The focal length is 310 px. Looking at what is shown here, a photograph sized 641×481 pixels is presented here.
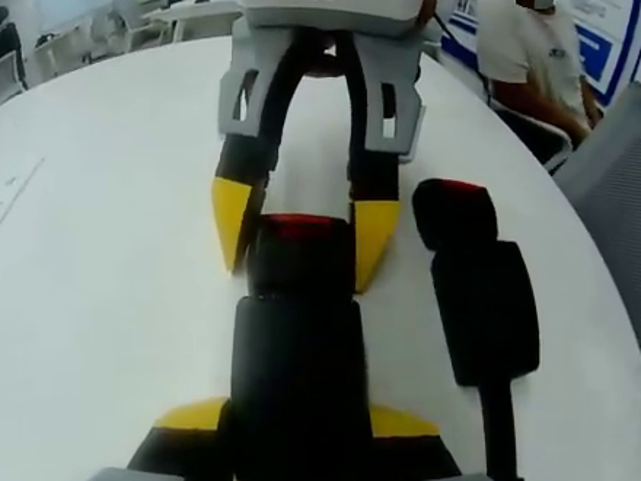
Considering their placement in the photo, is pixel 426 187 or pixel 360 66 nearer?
pixel 360 66

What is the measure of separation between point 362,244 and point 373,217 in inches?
0.55

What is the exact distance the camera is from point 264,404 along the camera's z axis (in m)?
0.088

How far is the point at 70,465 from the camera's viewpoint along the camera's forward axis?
0.254 ft

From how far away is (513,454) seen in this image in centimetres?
9.9

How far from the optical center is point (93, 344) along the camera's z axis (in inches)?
4.79

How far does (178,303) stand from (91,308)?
5.6 cm

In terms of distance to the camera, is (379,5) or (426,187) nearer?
(379,5)

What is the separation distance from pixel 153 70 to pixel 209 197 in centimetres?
36.6

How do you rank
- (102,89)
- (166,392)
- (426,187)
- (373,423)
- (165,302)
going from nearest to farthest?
(373,423) → (166,392) → (165,302) → (426,187) → (102,89)

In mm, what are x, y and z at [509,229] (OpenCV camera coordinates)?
(148, -11, 209)

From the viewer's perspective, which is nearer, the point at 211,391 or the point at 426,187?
the point at 211,391

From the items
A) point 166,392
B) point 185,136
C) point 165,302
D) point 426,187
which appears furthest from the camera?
point 185,136

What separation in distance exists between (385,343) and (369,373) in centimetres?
1.8

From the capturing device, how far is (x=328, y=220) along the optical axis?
155mm

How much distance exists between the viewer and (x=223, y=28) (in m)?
1.969

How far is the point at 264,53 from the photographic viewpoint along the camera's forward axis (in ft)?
0.439

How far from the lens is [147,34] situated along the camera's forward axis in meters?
1.698

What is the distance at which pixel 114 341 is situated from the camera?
0.125m

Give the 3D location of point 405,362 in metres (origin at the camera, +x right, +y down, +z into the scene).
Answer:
(0.042, 0.058, 0.137)

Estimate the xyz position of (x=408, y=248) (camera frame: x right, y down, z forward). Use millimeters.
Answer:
(54, 4, 184)

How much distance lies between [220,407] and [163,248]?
0.111 metres

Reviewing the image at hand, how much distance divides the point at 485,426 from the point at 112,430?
176 mm
